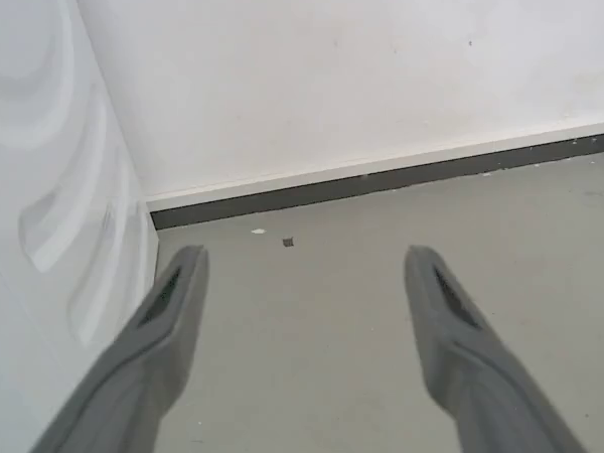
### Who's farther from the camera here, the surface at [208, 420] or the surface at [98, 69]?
surface at [98, 69]

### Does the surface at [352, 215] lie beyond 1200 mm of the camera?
Nope

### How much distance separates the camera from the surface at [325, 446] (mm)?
552

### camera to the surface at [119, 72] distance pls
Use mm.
728

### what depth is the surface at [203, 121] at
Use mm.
789

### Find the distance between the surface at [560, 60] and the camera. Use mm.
835

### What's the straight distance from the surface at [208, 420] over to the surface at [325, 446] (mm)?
144

